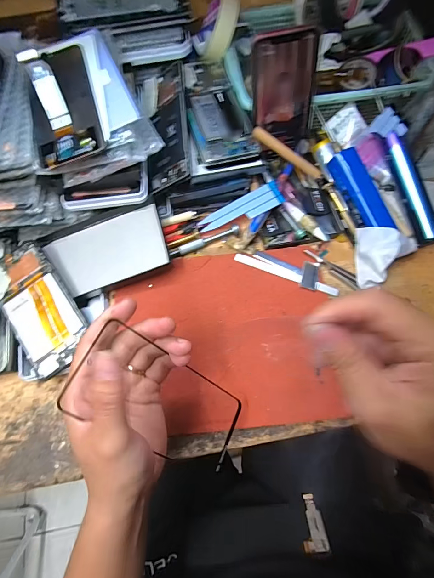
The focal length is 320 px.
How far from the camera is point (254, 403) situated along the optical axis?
347 millimetres

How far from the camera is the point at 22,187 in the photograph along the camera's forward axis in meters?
0.354

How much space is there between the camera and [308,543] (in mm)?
355

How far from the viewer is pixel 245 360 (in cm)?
36.2

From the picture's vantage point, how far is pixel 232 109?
0.407m

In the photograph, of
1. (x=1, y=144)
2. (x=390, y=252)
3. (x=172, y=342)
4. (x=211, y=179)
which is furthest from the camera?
(x=211, y=179)

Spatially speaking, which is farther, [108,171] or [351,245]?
[351,245]

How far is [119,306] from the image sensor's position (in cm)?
24.7

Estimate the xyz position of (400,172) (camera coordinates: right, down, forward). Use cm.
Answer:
(22.0, -14.0, 38.8)

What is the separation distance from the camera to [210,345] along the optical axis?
36.9cm

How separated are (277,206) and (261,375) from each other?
20.2 centimetres

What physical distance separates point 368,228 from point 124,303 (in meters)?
0.293

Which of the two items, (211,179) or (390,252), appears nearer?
(390,252)

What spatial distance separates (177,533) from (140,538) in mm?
177

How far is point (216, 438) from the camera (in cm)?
33.6

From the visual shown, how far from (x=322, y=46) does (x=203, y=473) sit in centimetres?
60.8

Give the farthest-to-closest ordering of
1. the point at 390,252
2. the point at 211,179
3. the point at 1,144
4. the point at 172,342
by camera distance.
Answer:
the point at 211,179, the point at 390,252, the point at 1,144, the point at 172,342

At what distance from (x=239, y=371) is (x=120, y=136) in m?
0.274

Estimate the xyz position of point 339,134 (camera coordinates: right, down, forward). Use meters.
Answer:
(0.167, -0.210, 0.440)

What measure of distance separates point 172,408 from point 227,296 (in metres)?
0.140

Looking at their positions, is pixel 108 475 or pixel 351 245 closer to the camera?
pixel 108 475

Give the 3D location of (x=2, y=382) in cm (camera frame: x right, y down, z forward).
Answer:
(-24.1, 10.5, 36.4)

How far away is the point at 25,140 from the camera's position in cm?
33.1
